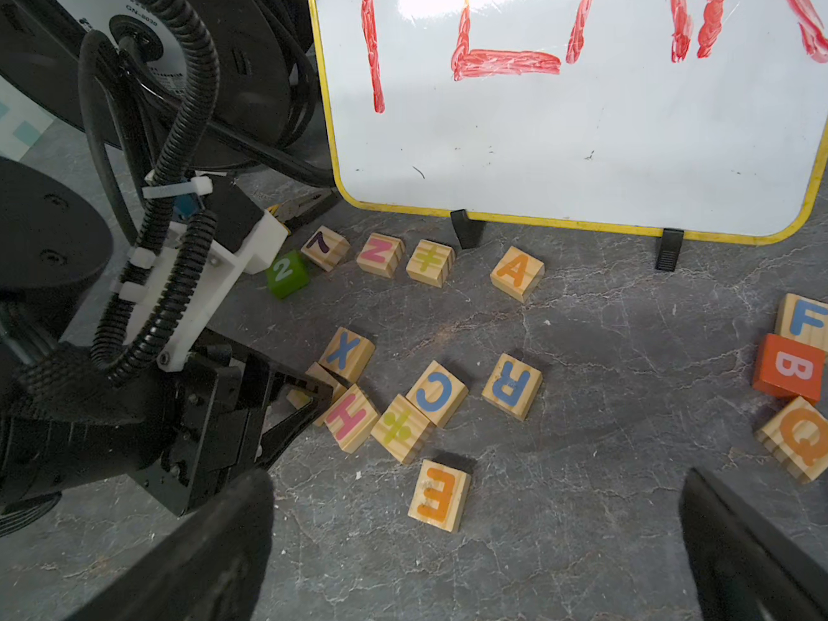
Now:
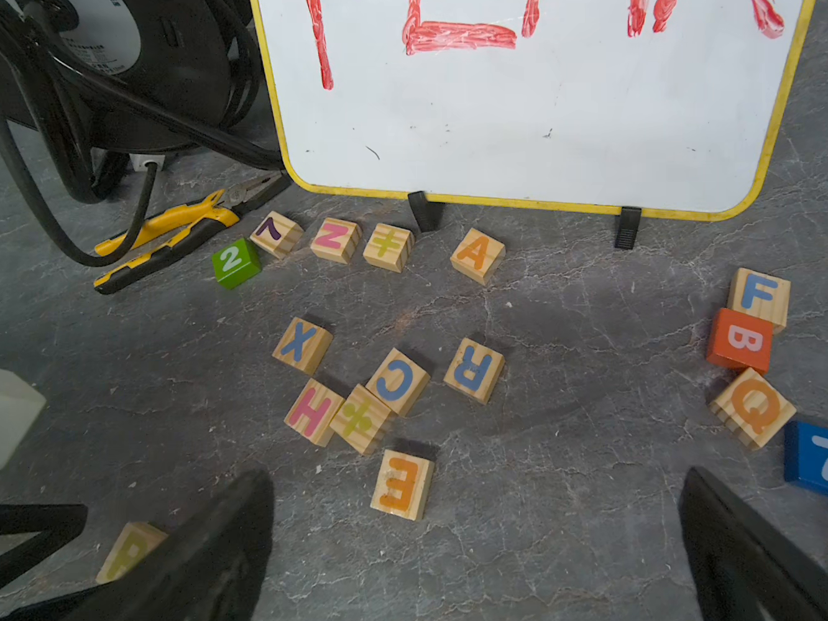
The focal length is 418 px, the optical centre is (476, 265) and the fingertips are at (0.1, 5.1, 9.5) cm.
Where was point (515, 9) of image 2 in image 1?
[560, 37]
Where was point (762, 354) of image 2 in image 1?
[812, 382]
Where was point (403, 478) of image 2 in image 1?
[440, 488]
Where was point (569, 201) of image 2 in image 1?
[610, 222]
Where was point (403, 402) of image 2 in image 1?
[442, 414]
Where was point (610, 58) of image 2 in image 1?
[652, 83]
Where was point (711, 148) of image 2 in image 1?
[756, 172]
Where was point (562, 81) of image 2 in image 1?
[604, 105]
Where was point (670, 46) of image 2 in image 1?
[714, 71]
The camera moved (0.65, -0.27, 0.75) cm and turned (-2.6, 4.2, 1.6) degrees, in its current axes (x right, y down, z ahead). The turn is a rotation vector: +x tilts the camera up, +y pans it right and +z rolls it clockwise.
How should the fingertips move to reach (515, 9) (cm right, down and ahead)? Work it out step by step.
Same point in image 1: (560, 37)
Lens distortion: small
Without the rotation = (560, 37) rotated by (2.6, -4.2, -1.6) degrees = (524, 13)
Parallax in x = 524 - 515 = 9 px, too small to triangulate
Depth by eye: about 26.7 cm
Right of the camera: about 2.5 cm
Down from the camera: about -15.2 cm
Offset = (right, down, depth) - fingertips = (2.5, -15.2, 26.7) - (0.1, 5.1, 9.5) = (2.4, -20.3, 17.2) cm
Between the fingers? no
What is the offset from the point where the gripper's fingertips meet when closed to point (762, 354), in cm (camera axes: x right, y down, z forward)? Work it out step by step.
Same point in image 1: (812, 382)
Lens distortion: small
Without the rotation = (812, 382) rotated by (2.6, -4.2, -1.6) degrees = (764, 348)
Parallax in y = 348 - 354 = -6 px, too small to triangulate
Depth by eye: about 24.7 cm
Right of the camera: about 16.9 cm
Down from the camera: about 4.9 cm
Offset = (right, down, depth) - fingertips = (16.9, 4.9, 24.7) - (0.1, 5.1, 9.5) = (16.8, -0.2, 15.2) cm
Between the fingers? no
